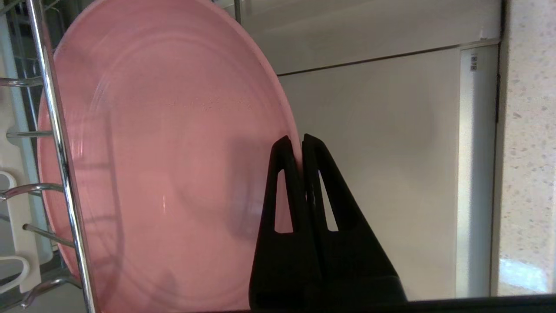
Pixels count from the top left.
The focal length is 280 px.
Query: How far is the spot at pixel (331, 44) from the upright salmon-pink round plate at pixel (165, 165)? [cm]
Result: I get 25.4cm.
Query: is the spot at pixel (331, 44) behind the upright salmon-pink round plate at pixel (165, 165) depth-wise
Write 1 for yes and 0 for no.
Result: 1
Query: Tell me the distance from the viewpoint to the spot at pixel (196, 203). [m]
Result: 0.195m.
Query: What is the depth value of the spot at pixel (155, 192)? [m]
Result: 0.204m.
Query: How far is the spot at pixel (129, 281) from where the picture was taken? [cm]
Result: Approximately 19.7cm.
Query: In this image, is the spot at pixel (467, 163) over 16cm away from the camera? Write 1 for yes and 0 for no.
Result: 1
